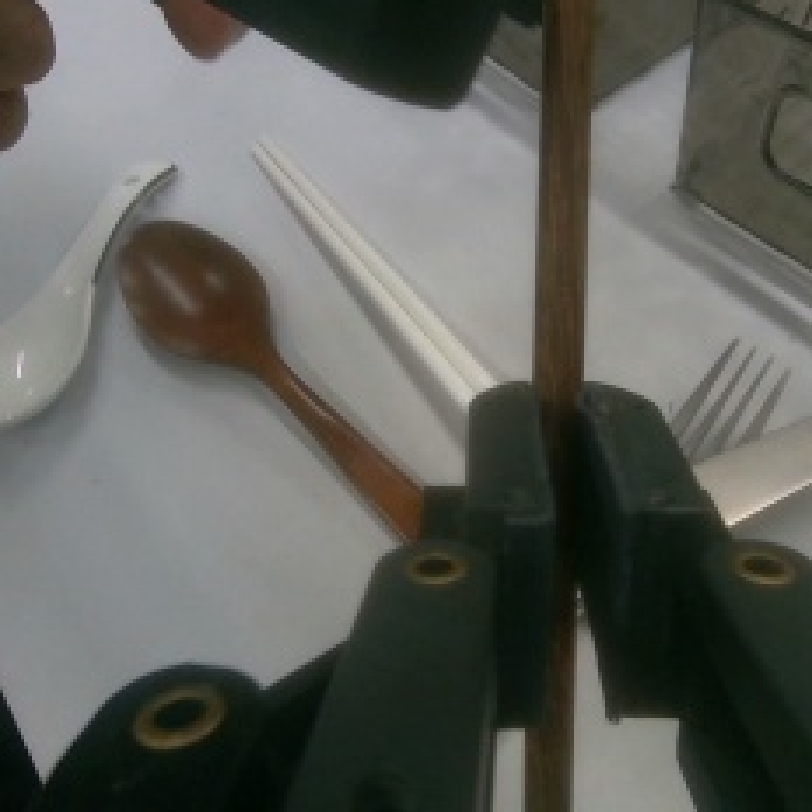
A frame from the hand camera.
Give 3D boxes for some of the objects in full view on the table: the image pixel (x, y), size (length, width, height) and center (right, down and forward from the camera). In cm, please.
brown wooden spoon: [187, 288]; [13.5, 3.7, 2.2]; [-3.9, -1.4, 24.2] cm

